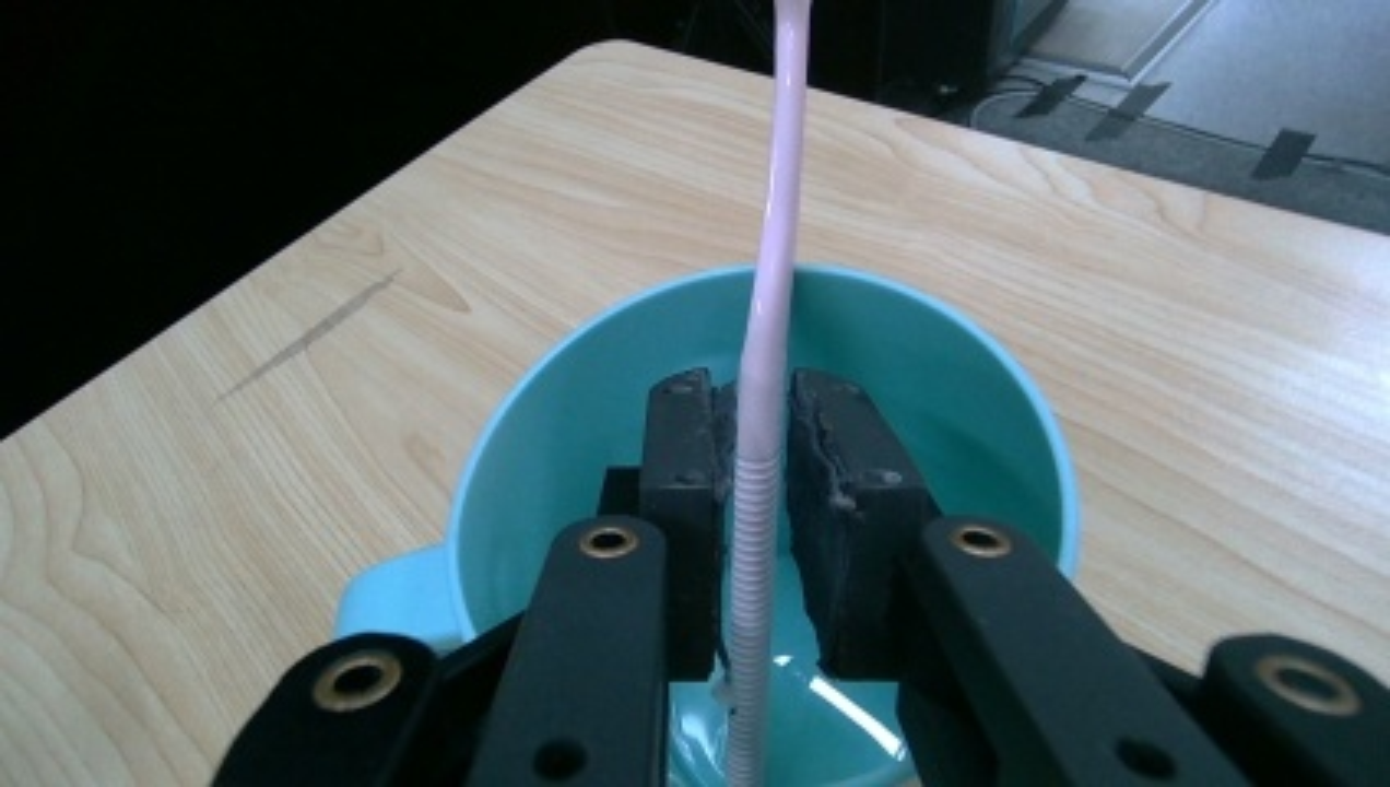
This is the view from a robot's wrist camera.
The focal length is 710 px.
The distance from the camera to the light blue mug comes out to 11.6 cm.
